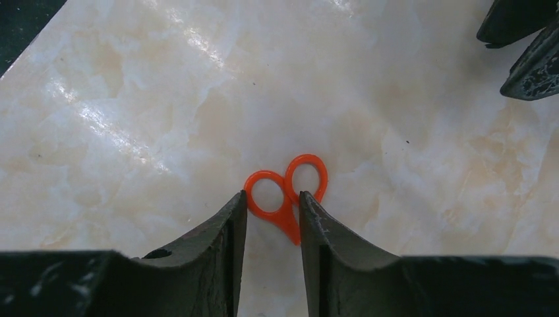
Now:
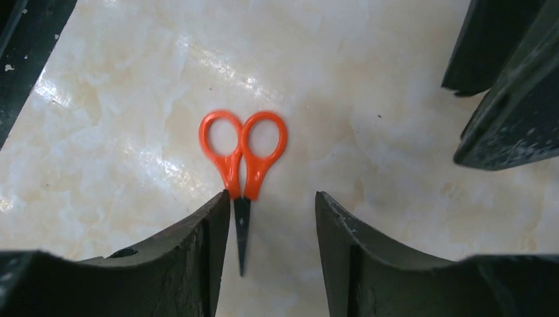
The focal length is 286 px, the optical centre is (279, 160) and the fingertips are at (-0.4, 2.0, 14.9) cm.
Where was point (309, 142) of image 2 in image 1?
[340, 155]
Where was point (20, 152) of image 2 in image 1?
[6, 111]
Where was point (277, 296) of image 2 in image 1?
[279, 295]
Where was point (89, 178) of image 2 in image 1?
[96, 155]
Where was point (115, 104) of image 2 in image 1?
[140, 78]
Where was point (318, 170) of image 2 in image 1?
[343, 182]
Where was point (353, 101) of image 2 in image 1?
[387, 125]
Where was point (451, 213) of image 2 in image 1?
[445, 234]
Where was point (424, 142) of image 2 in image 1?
[438, 171]
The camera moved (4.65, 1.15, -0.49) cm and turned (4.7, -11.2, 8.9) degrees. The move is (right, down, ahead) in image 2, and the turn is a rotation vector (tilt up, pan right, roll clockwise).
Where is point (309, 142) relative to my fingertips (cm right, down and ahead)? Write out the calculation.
Match in image 1: (340, 155)
Lens distortion: small
With the camera's turn undone = (340, 155) rotated by (-4.7, 11.2, -8.9) degrees = (402, 164)
Parallax in x = 402 − 309 = 93 px
Pixels from centre = 402 − 279 = 123 px
Depth = (focal length × move right − pixels from centre × move ahead) ÷ parallax = (286 × 4.65 − 123 × (-0.49)) ÷ 93 = (1329.9 − (-60.27)) ÷ 93 = 1390.17 ÷ 93 = 14.9 cm
Right of the camera = (x − centre x) × depth ÷ focal length = (309 − 279) × 14.9 ÷ 286 = 1.6 cm
Down from the camera = (y − centre y) × depth ÷ focal length = (142 − 160) × 14.9 ÷ 286 = -0.9 cm
From the fingertips = (right, down, depth) − fingertips = (1.6, -0.9, 14.9) − (-0.4, 2.0, 14.9) = (2.0, -2.9, 0.0) cm
Is that point where the fingertips would close? no
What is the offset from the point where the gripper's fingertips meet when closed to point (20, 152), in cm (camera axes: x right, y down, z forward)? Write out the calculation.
Match in image 1: (6, 111)
Lens distortion: small
With the camera's turn undone = (6, 111) rotated by (-4.7, 11.2, -8.9) degrees = (96, 173)
Parallax in x = 96 − 20 = 76 px
Pixels from centre = 96 − 279 = -183 px
Depth = (focal length × move right − pixels from centre × move ahead) ÷ parallax = (286 × 4.65 − (-183) × (-0.49)) ÷ 76 = (1329.9 − 89.67) ÷ 76 = 1240.23 ÷ 76 = 16.3 cm
Right of the camera ≈ -15.0 cm
Down from the camera ≈ -0.5 cm
From the fingertips = (right, down, depth) − fingertips = (-15.0, -0.5, 16.3) − (-0.4, 2.0, 14.9) = (-14.6, -2.5, 1.4) cm
Is that point where the fingertips would close? no
